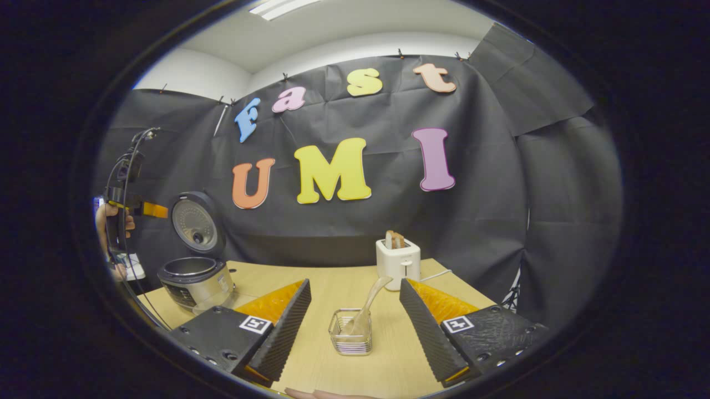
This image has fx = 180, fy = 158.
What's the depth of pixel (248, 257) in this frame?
37.4 in
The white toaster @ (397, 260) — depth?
20.3 in
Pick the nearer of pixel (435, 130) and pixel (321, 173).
pixel (435, 130)
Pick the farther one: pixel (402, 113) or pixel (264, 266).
pixel (264, 266)
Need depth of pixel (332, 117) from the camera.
31.6 in
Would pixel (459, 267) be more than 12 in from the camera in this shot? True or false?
true
